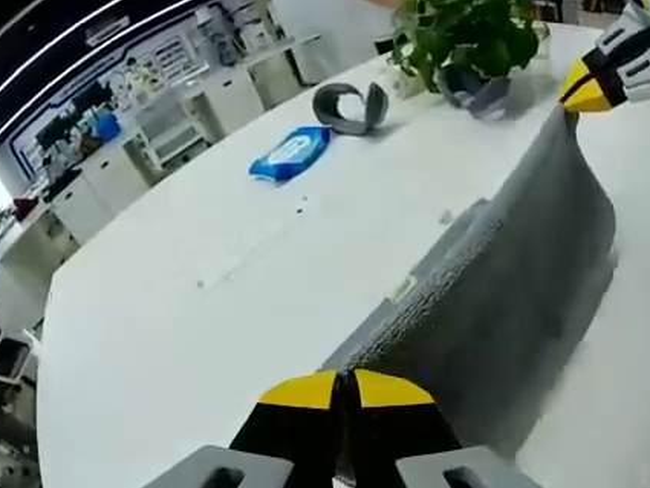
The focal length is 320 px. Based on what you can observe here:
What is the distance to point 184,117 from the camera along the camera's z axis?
2299 mm

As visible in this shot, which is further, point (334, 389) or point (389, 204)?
point (389, 204)

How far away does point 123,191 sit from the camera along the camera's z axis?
221.9 centimetres

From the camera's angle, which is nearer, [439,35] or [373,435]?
[373,435]

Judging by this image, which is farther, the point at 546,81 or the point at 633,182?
the point at 546,81

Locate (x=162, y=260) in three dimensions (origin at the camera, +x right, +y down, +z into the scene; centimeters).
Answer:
(-31.8, 3.6, 57.9)

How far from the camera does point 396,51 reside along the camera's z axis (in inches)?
25.79

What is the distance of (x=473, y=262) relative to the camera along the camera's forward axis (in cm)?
14.7

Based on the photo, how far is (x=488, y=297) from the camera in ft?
0.500

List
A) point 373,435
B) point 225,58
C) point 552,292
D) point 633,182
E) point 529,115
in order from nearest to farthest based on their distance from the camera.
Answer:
point 373,435 → point 552,292 → point 633,182 → point 529,115 → point 225,58

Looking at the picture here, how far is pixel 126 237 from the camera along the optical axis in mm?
729

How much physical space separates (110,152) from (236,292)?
2.422 m

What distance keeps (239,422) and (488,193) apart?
426 mm

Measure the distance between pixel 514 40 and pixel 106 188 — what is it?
8.859 ft

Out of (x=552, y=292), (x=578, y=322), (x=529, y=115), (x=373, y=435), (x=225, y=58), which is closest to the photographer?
(x=373, y=435)

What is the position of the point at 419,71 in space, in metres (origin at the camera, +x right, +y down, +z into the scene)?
(0.208, -0.390, 0.636)

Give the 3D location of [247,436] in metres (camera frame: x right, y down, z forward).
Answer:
(-0.021, 0.049, 0.070)

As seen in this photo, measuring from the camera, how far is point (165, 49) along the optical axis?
4.694m

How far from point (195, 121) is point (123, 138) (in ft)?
2.219

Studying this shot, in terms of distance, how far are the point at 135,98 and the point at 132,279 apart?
292.9 centimetres

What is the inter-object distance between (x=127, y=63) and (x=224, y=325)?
6.276 m

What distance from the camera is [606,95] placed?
6.57 inches

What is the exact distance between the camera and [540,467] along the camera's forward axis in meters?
0.169
